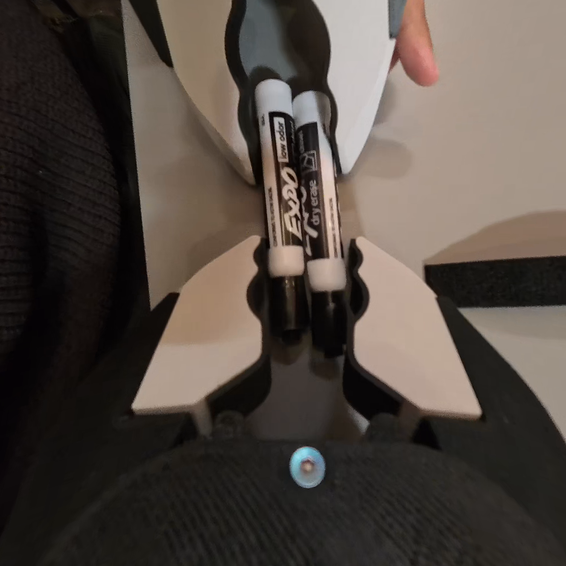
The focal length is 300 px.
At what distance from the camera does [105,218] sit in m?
0.180

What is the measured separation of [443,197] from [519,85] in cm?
7.4

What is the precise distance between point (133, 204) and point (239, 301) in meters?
0.140

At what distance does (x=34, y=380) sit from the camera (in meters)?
0.175

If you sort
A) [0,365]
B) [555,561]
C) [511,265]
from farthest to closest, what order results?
[0,365] > [511,265] > [555,561]

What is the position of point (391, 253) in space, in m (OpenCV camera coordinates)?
(0.054, -0.015, 0.142)

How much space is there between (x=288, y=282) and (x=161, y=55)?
3.91 inches

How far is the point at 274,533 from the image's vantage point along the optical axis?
1.85 inches

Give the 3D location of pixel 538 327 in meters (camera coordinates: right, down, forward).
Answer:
(0.119, 0.020, 0.132)

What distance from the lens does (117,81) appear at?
0.723ft

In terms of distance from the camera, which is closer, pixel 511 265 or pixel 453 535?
pixel 453 535

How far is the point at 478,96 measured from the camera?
14.1 cm

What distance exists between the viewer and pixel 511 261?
0.123m

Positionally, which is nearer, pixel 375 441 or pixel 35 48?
pixel 375 441

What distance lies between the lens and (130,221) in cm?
19.4

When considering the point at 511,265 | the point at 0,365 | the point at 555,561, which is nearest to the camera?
the point at 555,561

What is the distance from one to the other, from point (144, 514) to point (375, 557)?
0.034m

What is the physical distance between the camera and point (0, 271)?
0.472 ft

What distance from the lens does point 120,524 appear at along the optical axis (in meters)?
0.049

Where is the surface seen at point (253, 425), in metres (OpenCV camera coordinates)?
(-0.012, 0.063, 0.145)

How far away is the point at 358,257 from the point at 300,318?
3.7 centimetres

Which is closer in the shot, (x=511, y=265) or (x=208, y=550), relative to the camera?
(x=208, y=550)
